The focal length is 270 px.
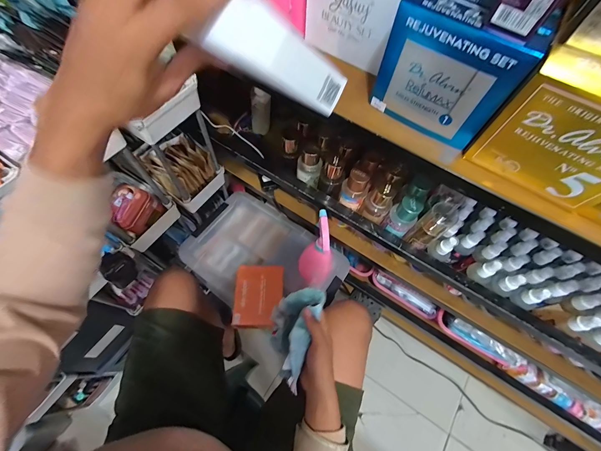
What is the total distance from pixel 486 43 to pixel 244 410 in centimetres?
62.7

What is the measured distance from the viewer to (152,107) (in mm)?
214

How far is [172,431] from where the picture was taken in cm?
36.0

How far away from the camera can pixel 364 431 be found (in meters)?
1.099

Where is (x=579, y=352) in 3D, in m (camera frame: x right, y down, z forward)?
(0.487, 0.221, 0.479)

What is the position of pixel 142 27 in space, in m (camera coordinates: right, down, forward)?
(-0.095, -0.119, 0.165)

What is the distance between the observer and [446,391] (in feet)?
3.339

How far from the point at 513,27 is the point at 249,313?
0.602 metres

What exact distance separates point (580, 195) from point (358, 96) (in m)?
0.273

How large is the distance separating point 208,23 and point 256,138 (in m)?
0.582

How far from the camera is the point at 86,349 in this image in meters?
0.725

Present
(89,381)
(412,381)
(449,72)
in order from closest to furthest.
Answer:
(449,72) → (89,381) → (412,381)

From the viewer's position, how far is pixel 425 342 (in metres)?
1.113

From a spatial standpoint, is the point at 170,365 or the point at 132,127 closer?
the point at 132,127

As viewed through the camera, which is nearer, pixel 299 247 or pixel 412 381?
pixel 299 247

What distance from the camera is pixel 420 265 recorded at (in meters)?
0.536

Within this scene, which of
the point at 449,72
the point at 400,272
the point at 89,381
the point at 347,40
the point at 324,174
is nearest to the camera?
the point at 449,72

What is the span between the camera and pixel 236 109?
0.728 meters

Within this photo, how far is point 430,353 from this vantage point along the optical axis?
108.5cm

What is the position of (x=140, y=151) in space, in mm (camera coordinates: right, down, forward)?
(-366, -169, 627)

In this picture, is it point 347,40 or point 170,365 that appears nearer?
point 347,40

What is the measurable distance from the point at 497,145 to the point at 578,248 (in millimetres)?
137

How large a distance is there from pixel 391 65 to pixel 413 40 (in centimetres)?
3.6
